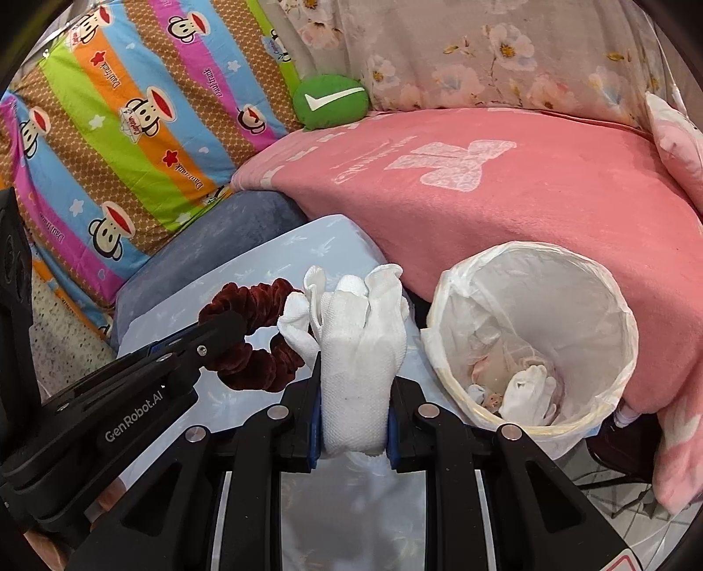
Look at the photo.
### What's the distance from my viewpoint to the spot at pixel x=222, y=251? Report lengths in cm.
71.9 centimetres

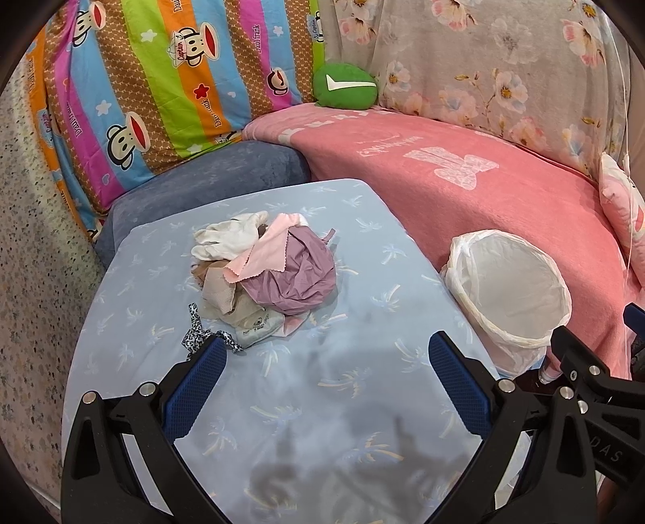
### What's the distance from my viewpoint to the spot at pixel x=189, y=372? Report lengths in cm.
7.6 centimetres

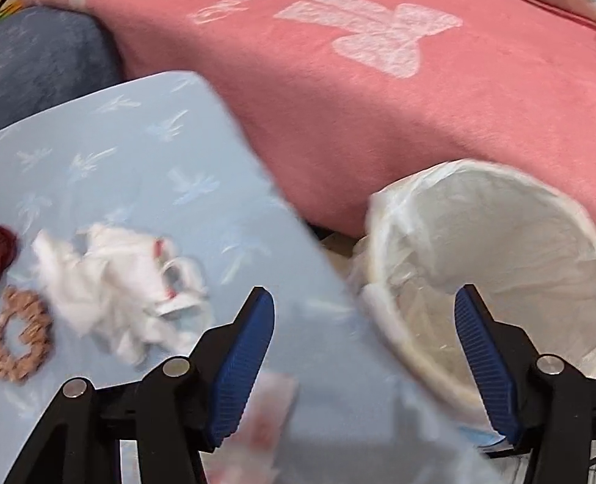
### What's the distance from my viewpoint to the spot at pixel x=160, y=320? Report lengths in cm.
23.9 centimetres

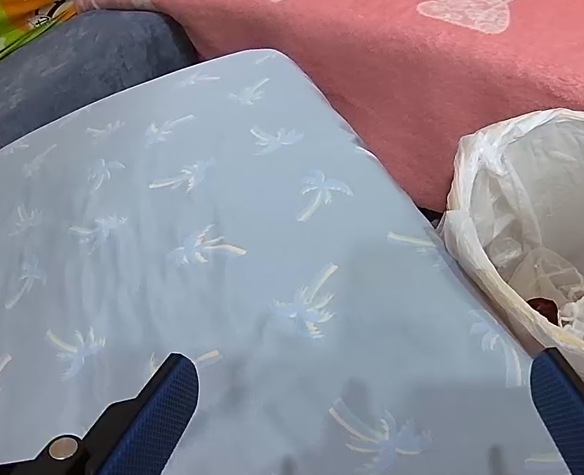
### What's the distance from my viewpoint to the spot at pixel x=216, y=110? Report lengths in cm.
41.3 centimetres

